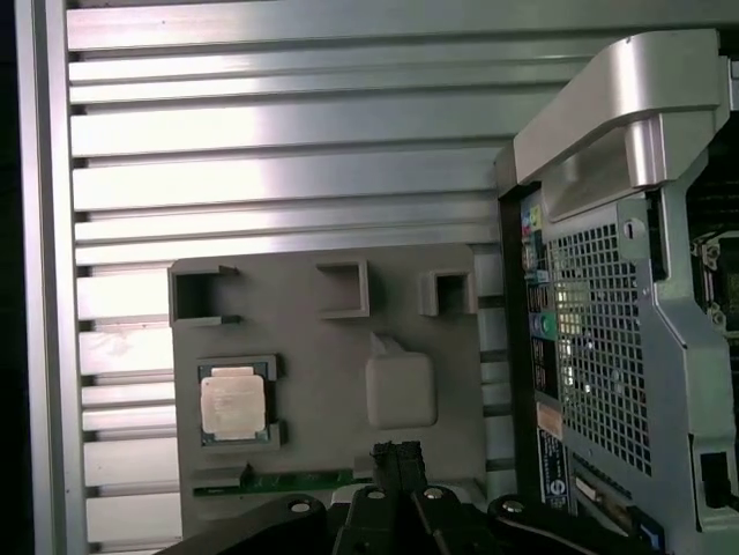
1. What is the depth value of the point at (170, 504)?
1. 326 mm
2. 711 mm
1
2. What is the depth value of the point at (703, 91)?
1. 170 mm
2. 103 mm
1
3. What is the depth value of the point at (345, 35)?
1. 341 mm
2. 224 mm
1
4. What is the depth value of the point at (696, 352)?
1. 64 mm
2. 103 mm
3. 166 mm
3
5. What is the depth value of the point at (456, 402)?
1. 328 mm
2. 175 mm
1
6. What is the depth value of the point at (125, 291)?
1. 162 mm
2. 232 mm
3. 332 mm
3
